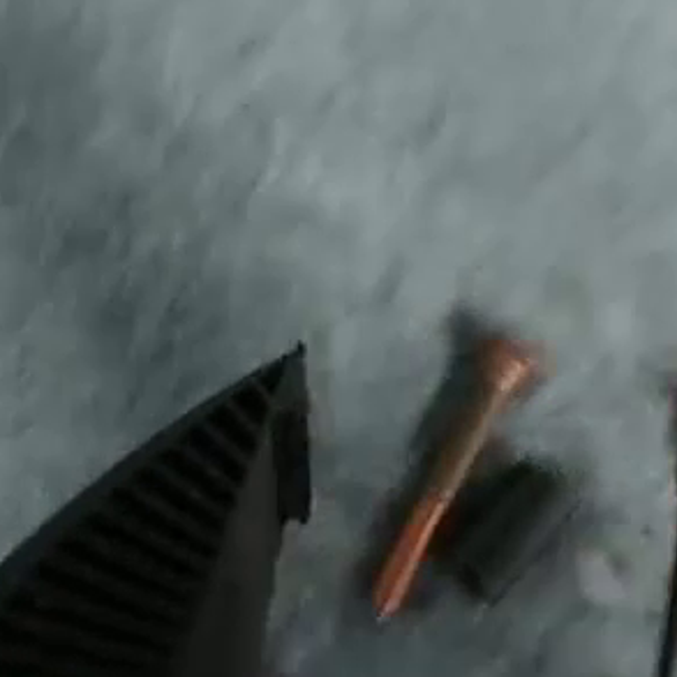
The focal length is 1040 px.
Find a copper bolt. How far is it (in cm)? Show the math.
Location: (507, 361)
Opposite edges: (375, 590), (519, 343)
Size in pixels = √((519 - 375)² + (590 - 343)²) = 286 px
Actual size ≈ 6.8 cm
Distance from the camera = focal length × actual size / size in pixels = 1040 × 6.8 / 286 = 24.7 cm
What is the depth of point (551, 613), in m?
0.249
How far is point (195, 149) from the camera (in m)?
0.254
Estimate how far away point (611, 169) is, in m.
0.300
